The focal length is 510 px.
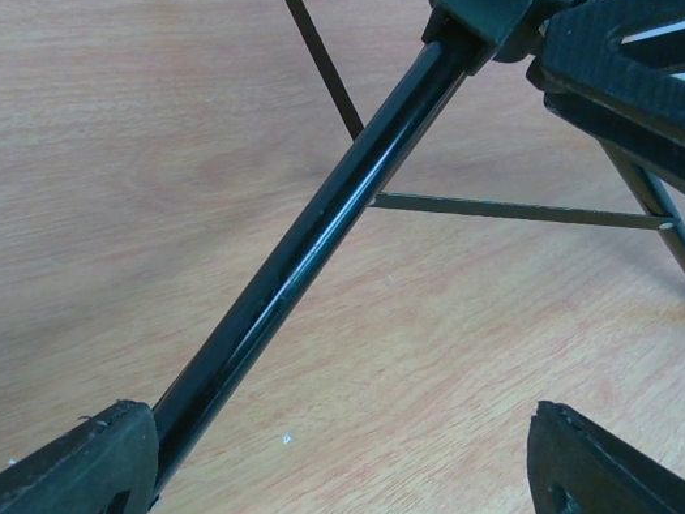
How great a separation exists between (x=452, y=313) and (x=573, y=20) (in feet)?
0.584

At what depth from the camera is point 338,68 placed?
0.344m

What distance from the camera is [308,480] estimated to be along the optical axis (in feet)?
0.693

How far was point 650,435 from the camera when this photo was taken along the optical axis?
294 millimetres

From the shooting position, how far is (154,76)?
0.281 meters

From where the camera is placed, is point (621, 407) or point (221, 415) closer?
point (221, 415)

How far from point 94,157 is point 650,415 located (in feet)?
1.109

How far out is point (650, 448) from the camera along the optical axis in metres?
0.289

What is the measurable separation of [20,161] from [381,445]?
0.209m

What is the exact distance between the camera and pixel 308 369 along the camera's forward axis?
0.769 feet

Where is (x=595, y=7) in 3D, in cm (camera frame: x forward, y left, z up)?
(12.5, -6.3, 6.2)

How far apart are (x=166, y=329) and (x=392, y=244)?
0.130 meters

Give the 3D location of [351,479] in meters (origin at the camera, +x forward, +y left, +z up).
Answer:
(0.218, -0.004, -0.095)

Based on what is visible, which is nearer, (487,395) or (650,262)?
(487,395)

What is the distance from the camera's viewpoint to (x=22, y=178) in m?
0.226

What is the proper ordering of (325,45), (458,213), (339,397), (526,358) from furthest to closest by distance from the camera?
(325,45)
(458,213)
(526,358)
(339,397)

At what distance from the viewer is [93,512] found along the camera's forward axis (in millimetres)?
78

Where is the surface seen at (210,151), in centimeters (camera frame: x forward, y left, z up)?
(27.2, 7.0, 5.6)

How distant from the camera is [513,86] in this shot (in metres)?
0.417

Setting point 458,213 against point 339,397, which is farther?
point 458,213

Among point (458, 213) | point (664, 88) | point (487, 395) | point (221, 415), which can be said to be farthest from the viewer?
point (458, 213)

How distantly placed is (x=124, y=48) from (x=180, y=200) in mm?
103

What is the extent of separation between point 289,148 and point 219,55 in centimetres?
7.6
